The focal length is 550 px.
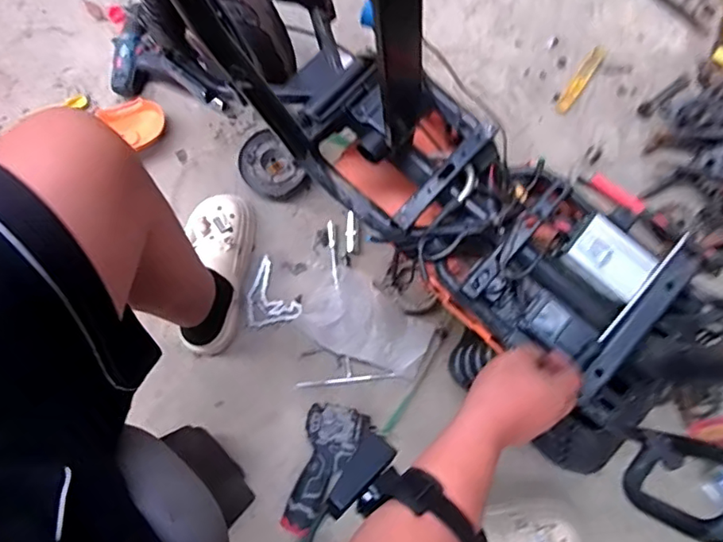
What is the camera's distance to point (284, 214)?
41.37 inches

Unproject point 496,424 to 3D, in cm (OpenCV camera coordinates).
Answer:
(11.8, 13.4, 47.9)

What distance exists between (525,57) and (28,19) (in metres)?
1.049

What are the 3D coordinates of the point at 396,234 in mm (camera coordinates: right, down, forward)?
(48, -50, 741)

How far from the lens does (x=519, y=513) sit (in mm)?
890

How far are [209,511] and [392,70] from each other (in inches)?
20.75

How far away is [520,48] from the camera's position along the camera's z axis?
3.689ft

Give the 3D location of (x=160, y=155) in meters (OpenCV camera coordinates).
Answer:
(-0.405, -0.233, 1.111)

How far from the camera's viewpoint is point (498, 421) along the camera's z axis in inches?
18.94

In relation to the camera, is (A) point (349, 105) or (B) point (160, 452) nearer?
(B) point (160, 452)

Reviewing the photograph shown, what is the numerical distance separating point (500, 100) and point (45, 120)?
858 mm

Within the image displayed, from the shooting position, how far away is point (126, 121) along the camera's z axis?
1.082 metres

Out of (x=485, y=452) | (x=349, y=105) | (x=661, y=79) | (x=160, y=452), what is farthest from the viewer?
(x=661, y=79)

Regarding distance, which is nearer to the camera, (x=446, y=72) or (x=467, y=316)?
(x=467, y=316)

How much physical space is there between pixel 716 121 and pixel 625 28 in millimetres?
269

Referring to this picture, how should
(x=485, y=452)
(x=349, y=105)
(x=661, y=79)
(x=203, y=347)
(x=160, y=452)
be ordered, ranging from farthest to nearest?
(x=661, y=79) > (x=203, y=347) > (x=349, y=105) > (x=160, y=452) > (x=485, y=452)

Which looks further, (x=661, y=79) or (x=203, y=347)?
(x=661, y=79)

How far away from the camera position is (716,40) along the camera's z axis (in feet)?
3.673

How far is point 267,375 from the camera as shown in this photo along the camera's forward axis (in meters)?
1.008

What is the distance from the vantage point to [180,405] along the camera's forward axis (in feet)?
3.298

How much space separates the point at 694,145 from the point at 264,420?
0.946m

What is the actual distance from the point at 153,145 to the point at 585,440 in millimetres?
944

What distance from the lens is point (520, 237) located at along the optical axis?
0.712 m
